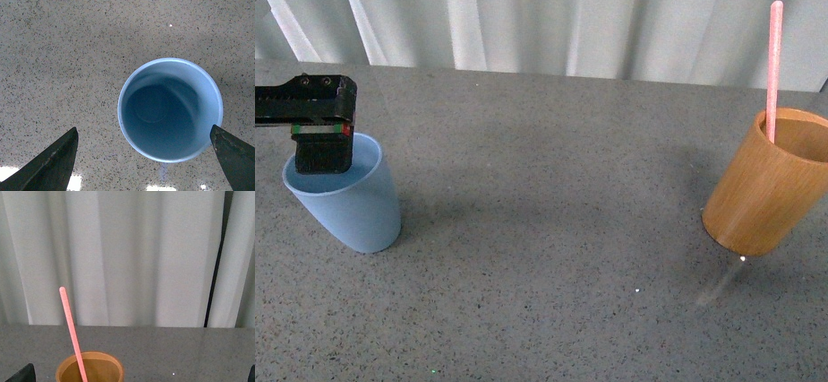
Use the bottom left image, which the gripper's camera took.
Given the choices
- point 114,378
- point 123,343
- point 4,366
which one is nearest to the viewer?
point 114,378

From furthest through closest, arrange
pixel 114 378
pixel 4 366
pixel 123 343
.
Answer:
pixel 123 343 > pixel 4 366 > pixel 114 378

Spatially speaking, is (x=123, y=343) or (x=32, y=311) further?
(x=32, y=311)

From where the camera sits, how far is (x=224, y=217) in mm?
554

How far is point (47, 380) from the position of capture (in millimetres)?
456

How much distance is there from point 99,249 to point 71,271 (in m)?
0.103

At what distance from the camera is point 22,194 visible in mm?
495

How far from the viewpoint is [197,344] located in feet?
1.855

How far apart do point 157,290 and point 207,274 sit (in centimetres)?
11.4

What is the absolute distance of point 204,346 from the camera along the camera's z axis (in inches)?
21.90

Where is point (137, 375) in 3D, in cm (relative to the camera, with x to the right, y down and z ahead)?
(2.0, 16.7, 47.3)

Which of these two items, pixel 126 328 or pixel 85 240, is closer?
pixel 85 240

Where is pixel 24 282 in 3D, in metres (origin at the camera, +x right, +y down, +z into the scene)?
(-0.232, -0.009, 0.577)

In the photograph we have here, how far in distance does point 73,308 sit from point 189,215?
0.339 meters

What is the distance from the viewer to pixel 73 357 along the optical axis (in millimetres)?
325

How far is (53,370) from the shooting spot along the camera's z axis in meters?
0.482

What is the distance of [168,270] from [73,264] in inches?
8.24

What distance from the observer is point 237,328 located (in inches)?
24.55

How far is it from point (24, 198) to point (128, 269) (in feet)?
0.820

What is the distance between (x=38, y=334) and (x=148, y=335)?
25.7cm

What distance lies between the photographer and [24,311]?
25.16 inches

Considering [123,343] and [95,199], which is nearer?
[95,199]

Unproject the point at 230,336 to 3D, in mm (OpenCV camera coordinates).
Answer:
(235, 115, 593)
